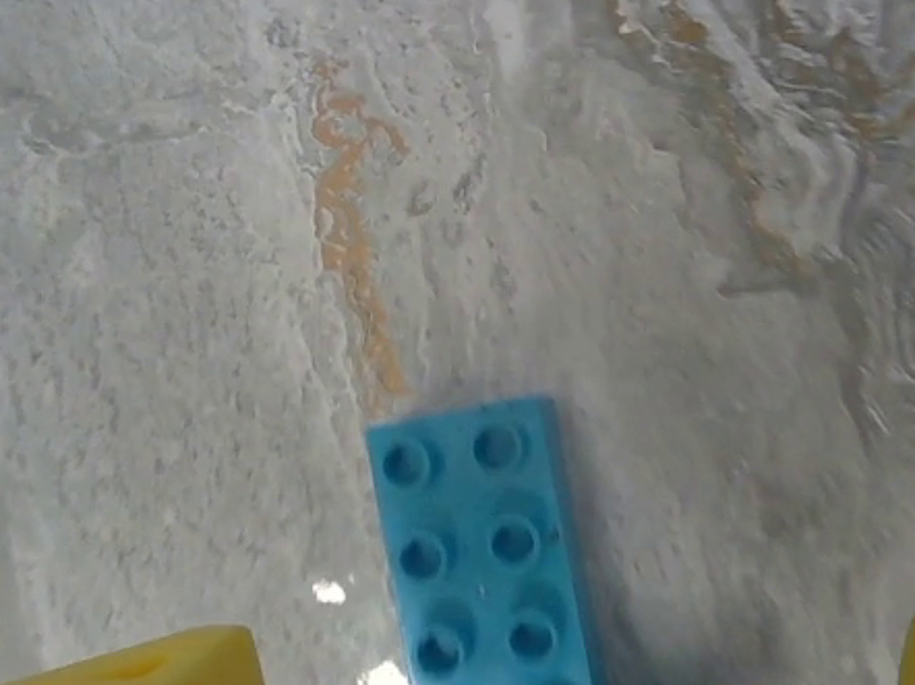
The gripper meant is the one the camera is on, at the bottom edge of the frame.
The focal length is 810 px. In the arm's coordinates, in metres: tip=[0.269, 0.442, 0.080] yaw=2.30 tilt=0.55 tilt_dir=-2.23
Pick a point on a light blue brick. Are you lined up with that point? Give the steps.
Light blue brick: at (487, 599)
Spot straight below the gripper: (616, 566)
Offset right in the picture ≈ -0.021 m
Offset up in the picture ≈ -0.003 m
Picture right, in the arm's axes = (cos(yaw), sin(yaw)) = (cos(2.30), sin(2.30)) = (-0.666, 0.746)
Picture up, in the arm's axes = (-sin(yaw), cos(yaw)) = (-0.746, -0.666)
Move = offset right × picture right + offset up × picture up = -0.021 × (-0.666, 0.746) + (-0.003) × (-0.746, -0.666) = (0.016, -0.014) m
Target = tip + move = (0.269, 0.442) + (0.016, -0.014) = (0.285, 0.428) m
Length of the move = √(0.016² + (-0.014)²) = 0.021 m
Lined up (within 0.02 m)? 0.021 ≥ 0.02, so no
